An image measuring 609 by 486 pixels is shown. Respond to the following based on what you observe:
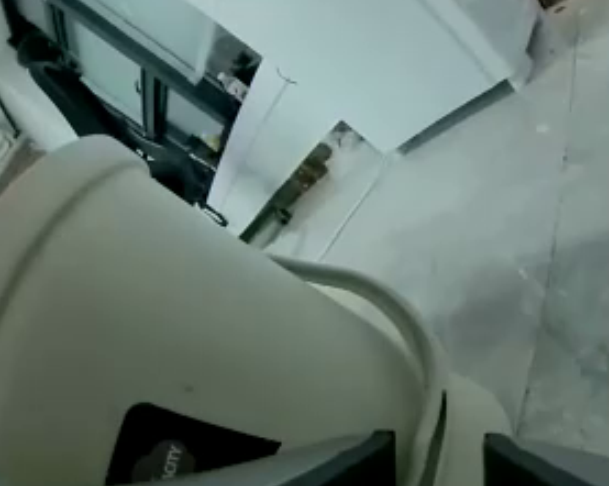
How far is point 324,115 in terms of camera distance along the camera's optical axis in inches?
40.33

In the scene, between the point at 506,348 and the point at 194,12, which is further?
the point at 194,12

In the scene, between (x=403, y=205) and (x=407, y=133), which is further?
(x=407, y=133)

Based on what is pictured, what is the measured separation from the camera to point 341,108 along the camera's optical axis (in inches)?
22.28

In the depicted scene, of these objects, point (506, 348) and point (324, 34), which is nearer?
point (506, 348)

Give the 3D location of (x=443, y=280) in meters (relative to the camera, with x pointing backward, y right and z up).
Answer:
(-0.282, 0.124, -0.034)

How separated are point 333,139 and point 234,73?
961 millimetres

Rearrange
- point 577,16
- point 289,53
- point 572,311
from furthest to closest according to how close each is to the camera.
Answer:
point 289,53 > point 577,16 > point 572,311

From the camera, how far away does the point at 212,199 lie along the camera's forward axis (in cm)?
215.1

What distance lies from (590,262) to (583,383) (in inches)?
3.08

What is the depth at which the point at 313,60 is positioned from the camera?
0.504 metres

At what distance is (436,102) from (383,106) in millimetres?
93

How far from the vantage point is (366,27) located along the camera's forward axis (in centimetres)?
40.4

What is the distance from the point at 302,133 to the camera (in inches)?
45.42

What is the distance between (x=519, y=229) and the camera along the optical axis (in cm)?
22.2

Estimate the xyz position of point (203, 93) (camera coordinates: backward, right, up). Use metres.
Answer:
(-1.786, -0.562, 0.772)

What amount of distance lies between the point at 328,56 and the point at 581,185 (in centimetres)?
41.6

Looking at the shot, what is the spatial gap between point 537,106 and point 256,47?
450 millimetres

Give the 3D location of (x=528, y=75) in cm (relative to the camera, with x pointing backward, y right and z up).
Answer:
(-34.7, 27.4, 23.5)

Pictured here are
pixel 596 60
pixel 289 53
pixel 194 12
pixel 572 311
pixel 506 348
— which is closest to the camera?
pixel 572 311

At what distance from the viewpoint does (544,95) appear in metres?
0.294

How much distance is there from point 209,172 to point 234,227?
63.7 centimetres

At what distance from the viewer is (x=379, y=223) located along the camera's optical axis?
1.666 feet
